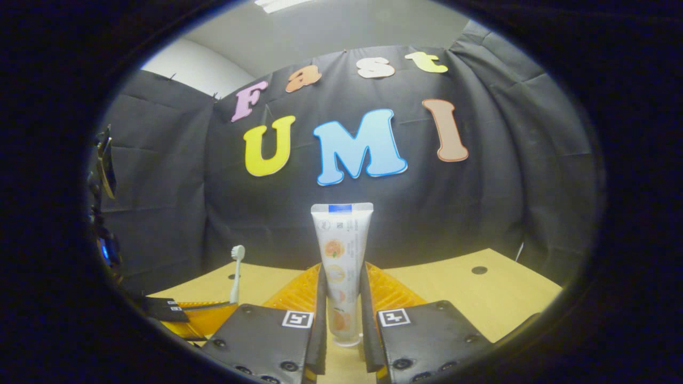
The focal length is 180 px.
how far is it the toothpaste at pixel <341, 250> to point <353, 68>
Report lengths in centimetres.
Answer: 89.5 cm
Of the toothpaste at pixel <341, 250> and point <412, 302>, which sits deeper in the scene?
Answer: The toothpaste at pixel <341, 250>
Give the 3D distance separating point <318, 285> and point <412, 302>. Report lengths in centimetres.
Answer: 6.1 cm
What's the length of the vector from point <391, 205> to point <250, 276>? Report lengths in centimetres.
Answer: 62.8 cm
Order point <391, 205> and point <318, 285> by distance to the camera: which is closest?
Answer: Point <318, 285>
